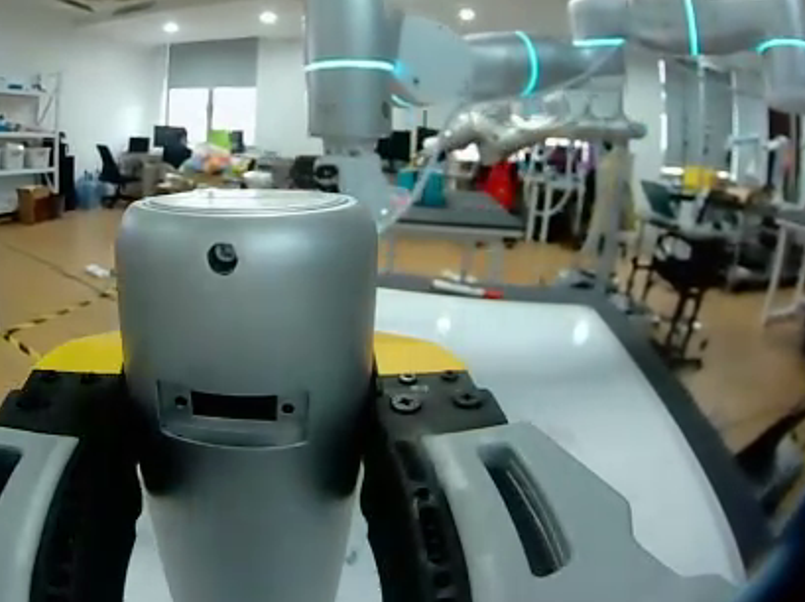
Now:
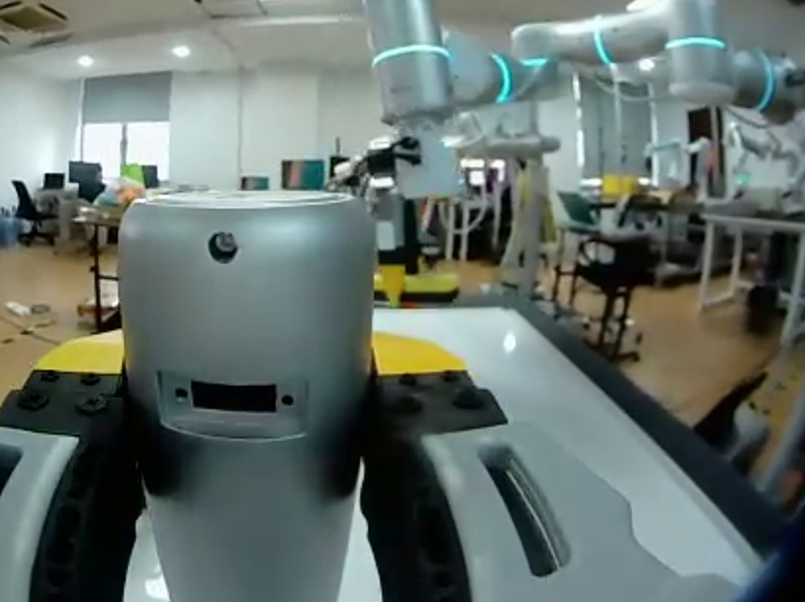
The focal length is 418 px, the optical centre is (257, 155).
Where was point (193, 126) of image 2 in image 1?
[281, 92]
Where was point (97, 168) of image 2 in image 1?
[182, 132]
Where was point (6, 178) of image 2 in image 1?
[90, 142]
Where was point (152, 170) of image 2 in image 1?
[238, 135]
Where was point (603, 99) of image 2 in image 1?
[688, 84]
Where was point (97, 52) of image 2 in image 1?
[182, 18]
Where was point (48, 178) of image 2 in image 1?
[133, 142]
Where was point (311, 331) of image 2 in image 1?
moved
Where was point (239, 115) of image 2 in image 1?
hidden
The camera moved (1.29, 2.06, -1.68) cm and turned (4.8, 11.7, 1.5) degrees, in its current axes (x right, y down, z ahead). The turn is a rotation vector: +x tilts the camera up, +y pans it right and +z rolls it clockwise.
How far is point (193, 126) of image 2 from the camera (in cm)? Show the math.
Same point in image 1: (281, 92)
Lens distortion: small
Corrected for the turn = (281, 92) rotated by (-4.8, -11.7, -1.5) degrees = (194, 128)
Parallax in y = 128 - 126 = 2 px, too small to triangulate
Depth by eye ~ 550.3 cm
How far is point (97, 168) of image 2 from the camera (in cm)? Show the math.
Same point in image 1: (182, 132)
Lens distortion: too large to triangulate
Depth by eye ~ 566.6 cm
